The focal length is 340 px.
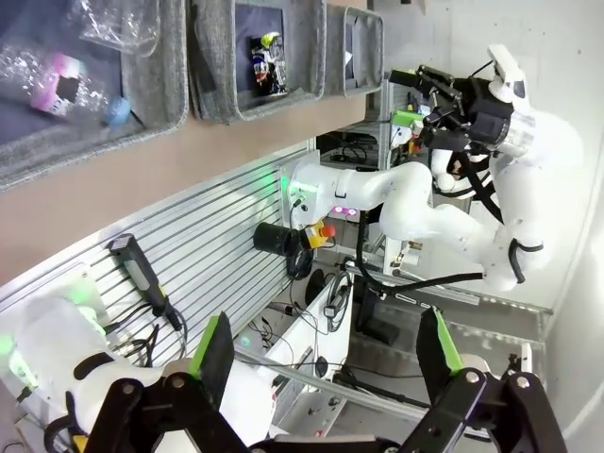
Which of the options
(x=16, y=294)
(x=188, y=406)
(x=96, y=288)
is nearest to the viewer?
(x=188, y=406)

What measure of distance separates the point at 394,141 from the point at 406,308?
7.473ft

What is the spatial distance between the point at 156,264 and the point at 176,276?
0.068 m

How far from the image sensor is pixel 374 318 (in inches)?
128.52

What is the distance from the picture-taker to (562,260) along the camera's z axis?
3.103m

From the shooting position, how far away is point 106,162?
1.186ft

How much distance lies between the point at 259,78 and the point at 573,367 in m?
3.509

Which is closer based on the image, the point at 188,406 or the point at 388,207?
the point at 188,406

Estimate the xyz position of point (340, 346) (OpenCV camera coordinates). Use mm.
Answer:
(162, 525, 1514)

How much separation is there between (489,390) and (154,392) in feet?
0.350

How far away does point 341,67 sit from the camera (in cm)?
67.7

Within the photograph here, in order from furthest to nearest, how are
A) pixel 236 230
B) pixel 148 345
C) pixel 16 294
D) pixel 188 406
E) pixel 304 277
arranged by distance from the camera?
1. pixel 304 277
2. pixel 236 230
3. pixel 148 345
4. pixel 16 294
5. pixel 188 406

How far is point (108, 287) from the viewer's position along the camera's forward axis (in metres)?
0.529

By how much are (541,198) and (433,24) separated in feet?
10.931

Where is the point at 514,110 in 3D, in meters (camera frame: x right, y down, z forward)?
(0.291, -0.169, 0.393)

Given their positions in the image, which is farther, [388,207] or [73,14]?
[388,207]

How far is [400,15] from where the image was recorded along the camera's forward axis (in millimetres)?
3009

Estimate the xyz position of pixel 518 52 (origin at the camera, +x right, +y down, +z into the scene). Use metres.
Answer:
(2.094, -1.768, 2.563)

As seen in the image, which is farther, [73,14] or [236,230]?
[236,230]

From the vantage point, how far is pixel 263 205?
93.5cm

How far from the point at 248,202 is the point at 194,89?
447 millimetres

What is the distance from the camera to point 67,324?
40.0 cm

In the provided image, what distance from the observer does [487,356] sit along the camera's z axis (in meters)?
3.056
